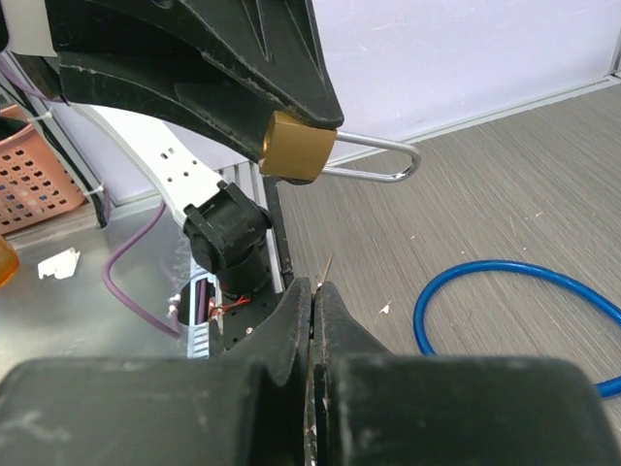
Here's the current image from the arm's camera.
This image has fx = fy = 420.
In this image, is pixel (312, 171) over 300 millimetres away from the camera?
no

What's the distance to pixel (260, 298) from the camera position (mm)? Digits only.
534

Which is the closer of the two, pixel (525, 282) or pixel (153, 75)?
pixel (153, 75)

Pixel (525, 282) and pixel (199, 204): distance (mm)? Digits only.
377

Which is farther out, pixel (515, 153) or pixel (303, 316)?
pixel (515, 153)

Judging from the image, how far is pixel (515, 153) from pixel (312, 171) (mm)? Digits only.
565

